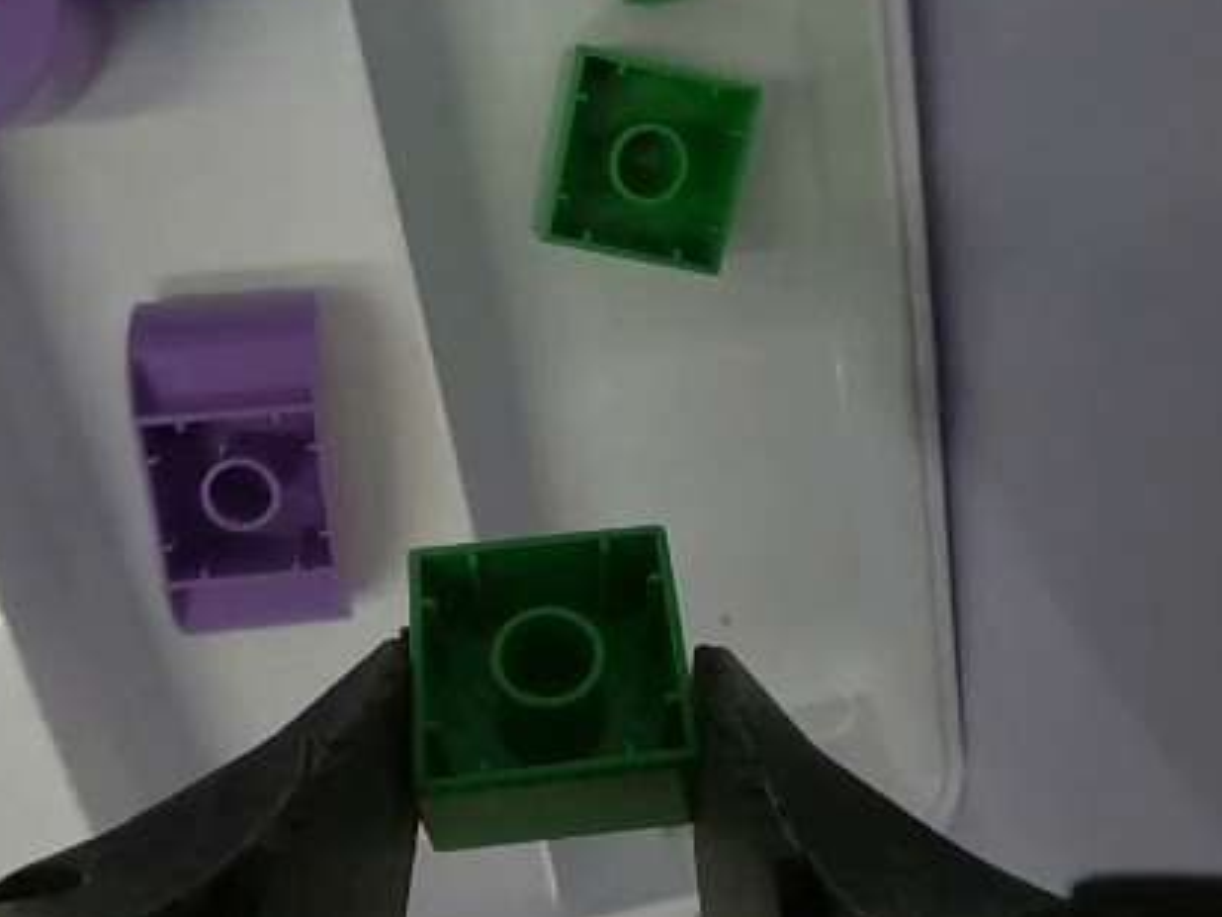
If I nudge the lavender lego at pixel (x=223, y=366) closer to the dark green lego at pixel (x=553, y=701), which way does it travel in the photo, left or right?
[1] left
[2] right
2
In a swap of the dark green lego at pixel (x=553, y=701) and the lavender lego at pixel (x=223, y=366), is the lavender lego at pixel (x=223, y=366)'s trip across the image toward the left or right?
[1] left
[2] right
2
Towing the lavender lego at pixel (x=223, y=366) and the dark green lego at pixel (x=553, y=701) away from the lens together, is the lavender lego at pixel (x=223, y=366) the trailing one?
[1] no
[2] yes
1
